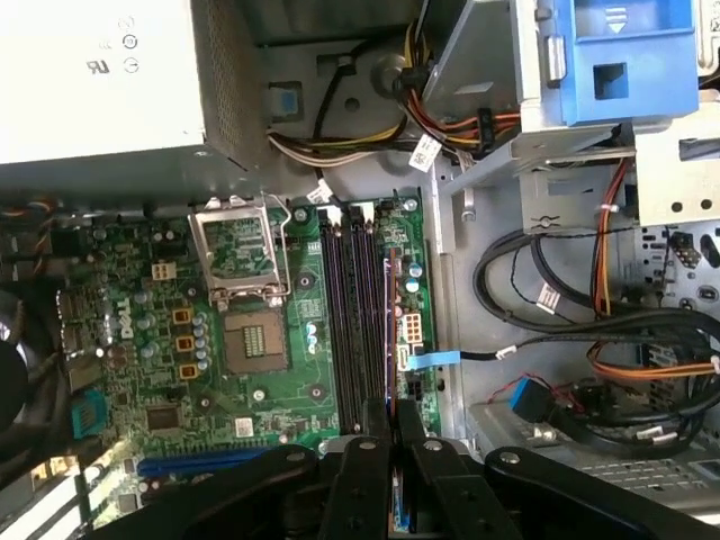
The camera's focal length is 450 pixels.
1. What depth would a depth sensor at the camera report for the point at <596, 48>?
138 mm
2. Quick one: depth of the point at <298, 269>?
295 mm
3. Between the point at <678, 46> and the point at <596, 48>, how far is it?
26 mm
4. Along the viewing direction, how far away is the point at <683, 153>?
151 mm
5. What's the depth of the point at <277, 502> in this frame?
98 mm
